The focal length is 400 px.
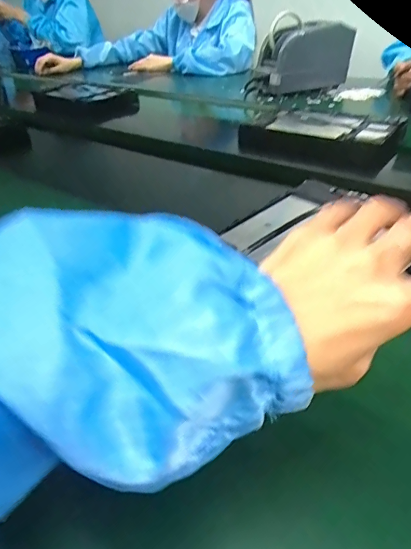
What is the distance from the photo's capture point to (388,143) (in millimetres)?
614

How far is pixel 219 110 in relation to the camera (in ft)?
4.662

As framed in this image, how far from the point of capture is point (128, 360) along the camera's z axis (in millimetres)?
140

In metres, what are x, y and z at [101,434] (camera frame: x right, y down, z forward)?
(-0.035, 0.054, 0.133)

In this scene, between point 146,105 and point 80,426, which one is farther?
point 146,105

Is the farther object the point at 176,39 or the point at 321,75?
the point at 176,39

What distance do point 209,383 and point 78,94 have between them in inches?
41.32

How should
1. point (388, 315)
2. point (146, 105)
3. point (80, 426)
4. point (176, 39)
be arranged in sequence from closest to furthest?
point (80, 426) < point (388, 315) < point (146, 105) < point (176, 39)

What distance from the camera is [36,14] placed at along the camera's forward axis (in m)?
1.916

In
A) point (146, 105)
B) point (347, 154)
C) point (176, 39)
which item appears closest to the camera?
point (347, 154)

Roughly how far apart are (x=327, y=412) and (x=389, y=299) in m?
0.741

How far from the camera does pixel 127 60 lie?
5.026ft

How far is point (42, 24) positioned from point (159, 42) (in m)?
0.831

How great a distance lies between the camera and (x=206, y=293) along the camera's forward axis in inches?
5.75

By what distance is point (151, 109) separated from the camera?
121.1cm

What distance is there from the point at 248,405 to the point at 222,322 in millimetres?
35

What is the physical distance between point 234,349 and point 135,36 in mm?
1651

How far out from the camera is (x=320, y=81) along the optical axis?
98.1 centimetres

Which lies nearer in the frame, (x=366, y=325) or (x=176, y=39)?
(x=366, y=325)

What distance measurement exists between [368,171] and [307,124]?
0.470 feet

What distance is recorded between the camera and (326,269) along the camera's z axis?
16.5 cm

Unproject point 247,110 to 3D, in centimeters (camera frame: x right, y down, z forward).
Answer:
(10.8, -41.9, 102.4)

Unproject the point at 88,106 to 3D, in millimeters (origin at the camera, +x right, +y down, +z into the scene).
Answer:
(-297, -428, 1010)
